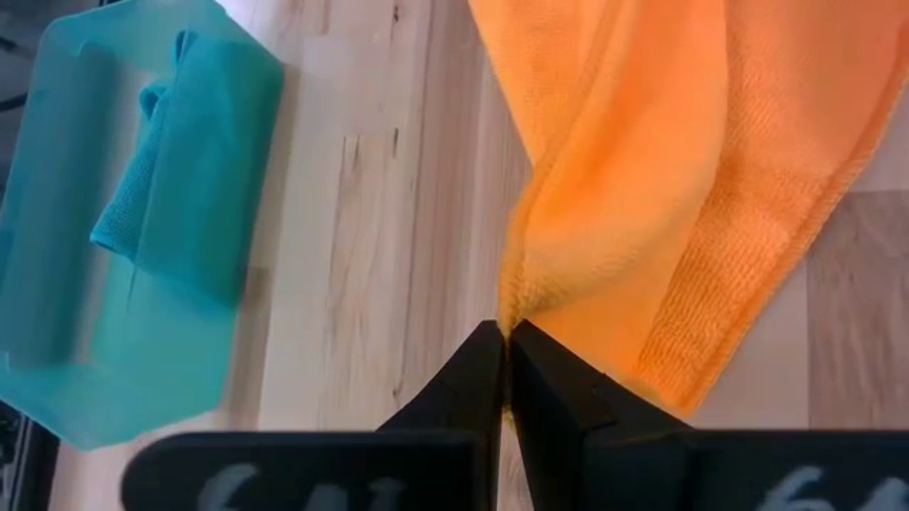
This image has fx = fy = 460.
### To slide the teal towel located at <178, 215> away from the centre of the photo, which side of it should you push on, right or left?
Right

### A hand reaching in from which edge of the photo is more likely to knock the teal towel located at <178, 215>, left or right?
Left

